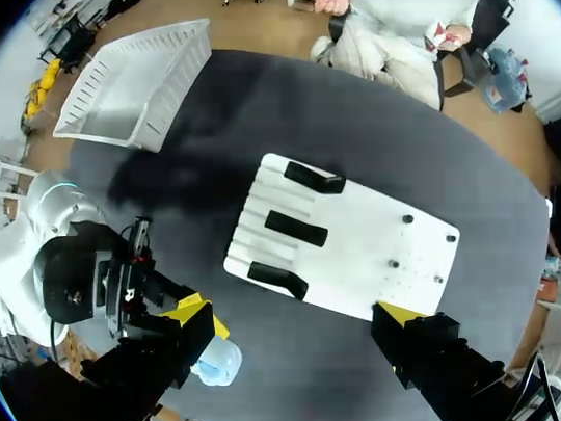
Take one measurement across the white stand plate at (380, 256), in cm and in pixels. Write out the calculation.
Real size ~ 15.9 cm
Edges: (322, 306), (366, 187)
Size in the image = sqrt((366 - 322)**2 + (306 - 187)**2) = 127 px
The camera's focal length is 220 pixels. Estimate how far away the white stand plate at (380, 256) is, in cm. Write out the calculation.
Distance = focal length * real size / size in the image = 220 * 15.9 / 127 = 27.5 cm
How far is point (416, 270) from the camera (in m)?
0.26
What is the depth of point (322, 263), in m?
0.26
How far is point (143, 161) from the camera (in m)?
0.27
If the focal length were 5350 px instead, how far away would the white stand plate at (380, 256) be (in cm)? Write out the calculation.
Distance = focal length * real size / size in the image = 5350 * 15.9 / 127 = 669.8 cm
